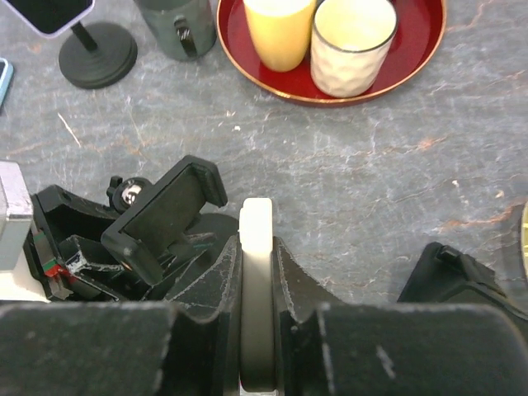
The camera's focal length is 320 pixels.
**Pick the farther one: the grey mug located at x=180, y=24 or the stand located at x=97, y=55. Use a full sentence.**
Of the grey mug located at x=180, y=24 and the stand located at x=97, y=55, the one farther from the camera is the stand.

**distance from the stand located at x=97, y=55 to the grey mug located at x=180, y=24, in cm? Use a full sentence.**
The stand located at x=97, y=55 and the grey mug located at x=180, y=24 sit about 15.2 cm from each other.

**Of the two, the phone located at x=48, y=16 and the red tray located at x=422, y=16, which is closest to the camera? Use a full sentence.**
Looking at the phone located at x=48, y=16 and the red tray located at x=422, y=16, the camera sits closer to the phone.

